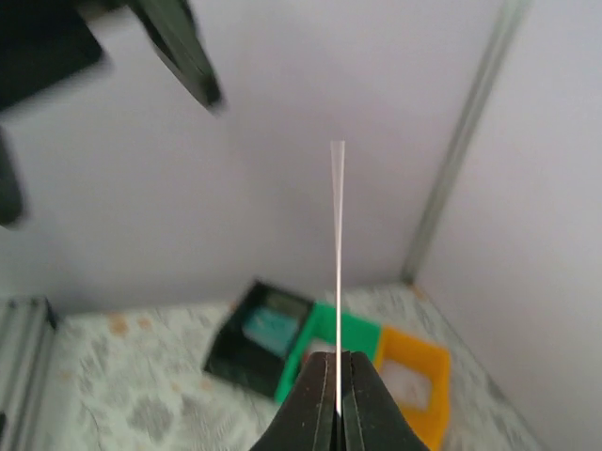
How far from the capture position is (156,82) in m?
0.574

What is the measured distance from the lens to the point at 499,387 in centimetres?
71.0

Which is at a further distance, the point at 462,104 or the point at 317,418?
the point at 462,104

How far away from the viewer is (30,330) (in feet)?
2.179

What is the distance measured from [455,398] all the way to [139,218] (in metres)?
0.616

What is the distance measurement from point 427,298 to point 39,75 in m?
0.856

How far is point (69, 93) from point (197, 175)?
7.88 inches

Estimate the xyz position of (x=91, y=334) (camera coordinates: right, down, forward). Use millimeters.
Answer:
(-335, 177, 675)

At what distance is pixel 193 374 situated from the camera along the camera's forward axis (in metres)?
0.642

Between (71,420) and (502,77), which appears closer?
(71,420)

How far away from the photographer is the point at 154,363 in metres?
0.649

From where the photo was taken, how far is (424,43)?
2.126 ft

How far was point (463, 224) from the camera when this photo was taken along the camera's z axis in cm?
79.2

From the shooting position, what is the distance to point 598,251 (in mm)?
534

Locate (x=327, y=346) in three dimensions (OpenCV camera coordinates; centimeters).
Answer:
(4.7, 20.5, 68.2)

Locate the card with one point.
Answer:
(338, 263)

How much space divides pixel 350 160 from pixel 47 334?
57.9 cm
